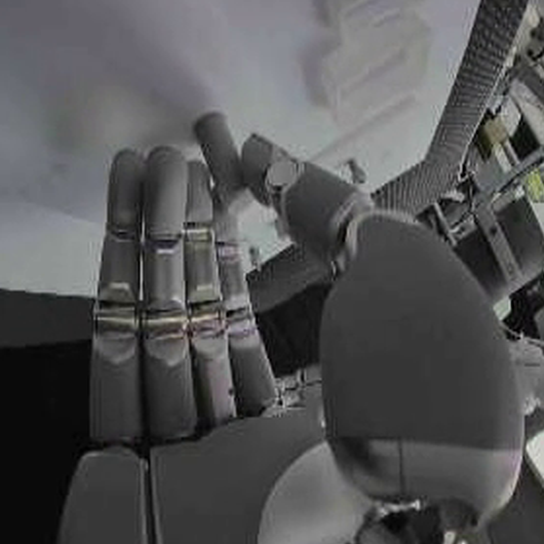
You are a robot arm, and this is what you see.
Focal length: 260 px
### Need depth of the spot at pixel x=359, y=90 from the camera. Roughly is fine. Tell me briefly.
It's 155 mm away.

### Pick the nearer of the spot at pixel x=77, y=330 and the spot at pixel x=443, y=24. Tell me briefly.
Closer: the spot at pixel x=443, y=24

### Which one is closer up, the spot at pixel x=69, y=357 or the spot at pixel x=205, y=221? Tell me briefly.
The spot at pixel x=205, y=221 is the nearer one.

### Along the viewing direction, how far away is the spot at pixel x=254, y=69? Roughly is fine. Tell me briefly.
The camera is 113 mm from the spot at pixel x=254, y=69.

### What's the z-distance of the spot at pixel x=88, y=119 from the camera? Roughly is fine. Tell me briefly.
Maybe 89 mm.

